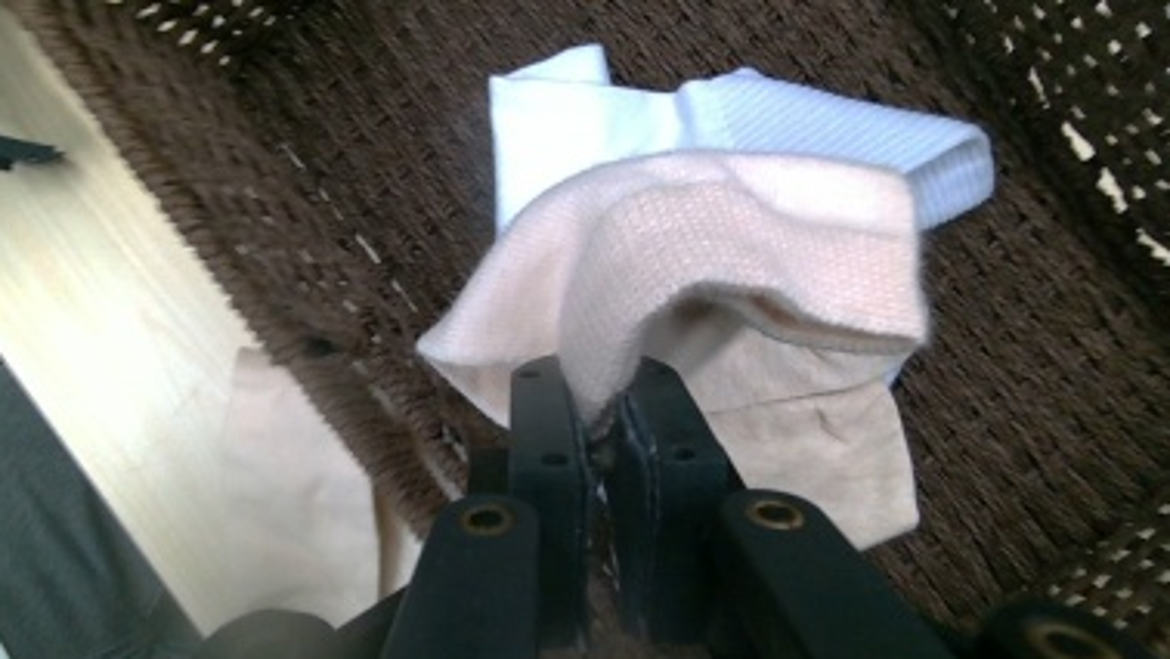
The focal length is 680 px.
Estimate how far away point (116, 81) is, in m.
0.193
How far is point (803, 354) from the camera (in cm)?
24.3
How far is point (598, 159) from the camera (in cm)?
26.6
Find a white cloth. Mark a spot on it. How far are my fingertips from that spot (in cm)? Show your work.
Where the fingertips would meet: pixel (581, 410), depth ≈ 11.2 cm
White cloth: pixel (571, 122), depth ≈ 26.6 cm
Ahead = object depth − fingertip depth = 26.6 − 11.2 = 15.4 cm
Right of the fingertips ≈ 0.8 cm
Down from the fingertips ≈ -10.5 cm
Straight-line distance = √(ahead² + right² + down²) = √(15.4² + 0.8² + (-10.5)²) = 18.7 cm
